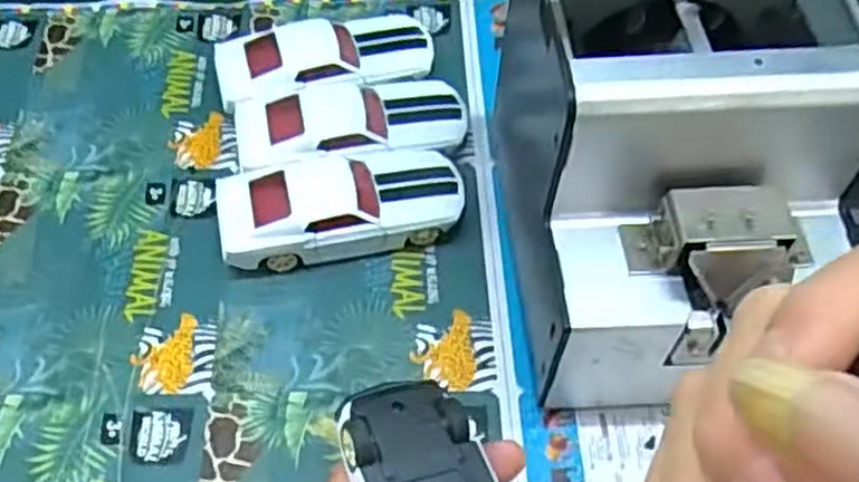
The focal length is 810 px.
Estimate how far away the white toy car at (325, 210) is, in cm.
43.0
